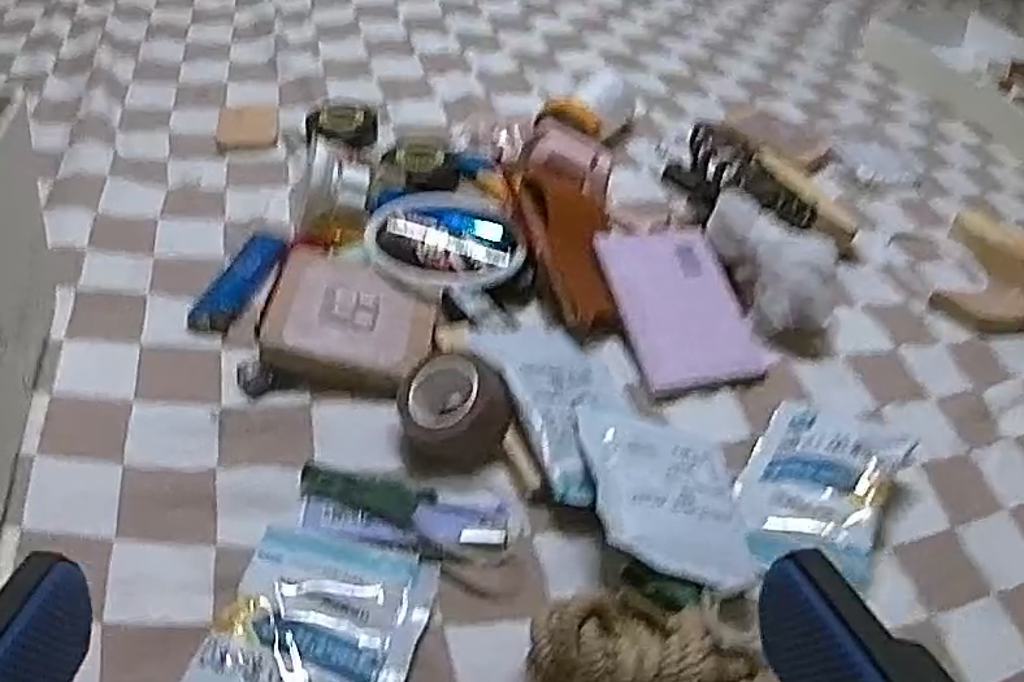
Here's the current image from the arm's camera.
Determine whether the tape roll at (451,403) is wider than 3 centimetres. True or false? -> true
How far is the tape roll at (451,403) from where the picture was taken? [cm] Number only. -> 31.7
